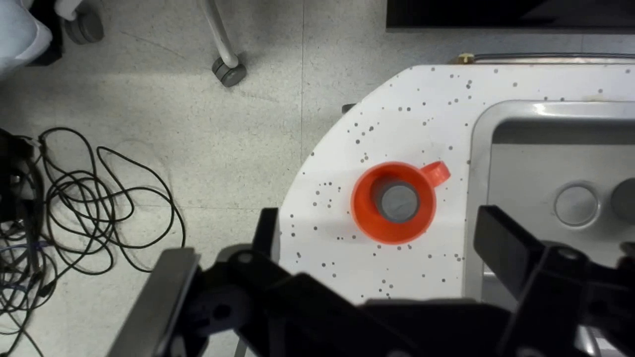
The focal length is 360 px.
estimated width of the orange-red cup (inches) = 2
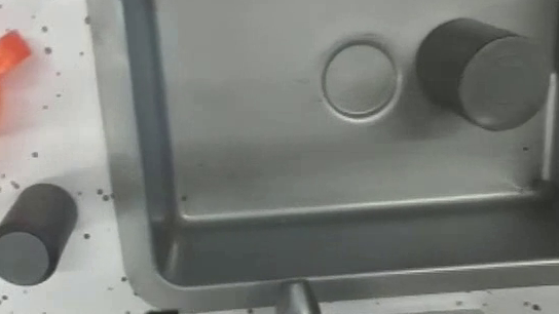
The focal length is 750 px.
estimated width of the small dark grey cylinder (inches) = 1
